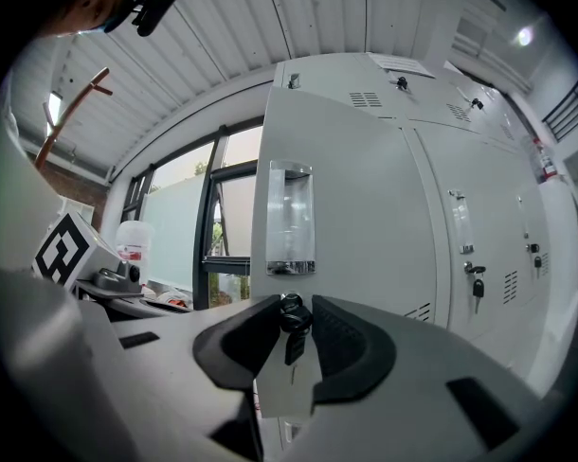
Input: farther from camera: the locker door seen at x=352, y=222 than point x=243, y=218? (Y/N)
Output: N
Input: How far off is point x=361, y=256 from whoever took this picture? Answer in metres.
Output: 0.187 metres
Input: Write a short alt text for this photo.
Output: A wrist-camera view of a gripper in front of pale metal lockers with keys hanging from their locks.
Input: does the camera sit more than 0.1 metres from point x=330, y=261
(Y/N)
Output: Y
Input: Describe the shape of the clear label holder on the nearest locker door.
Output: An upright rectangle.
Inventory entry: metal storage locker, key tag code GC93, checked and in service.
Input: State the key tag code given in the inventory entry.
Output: GC93
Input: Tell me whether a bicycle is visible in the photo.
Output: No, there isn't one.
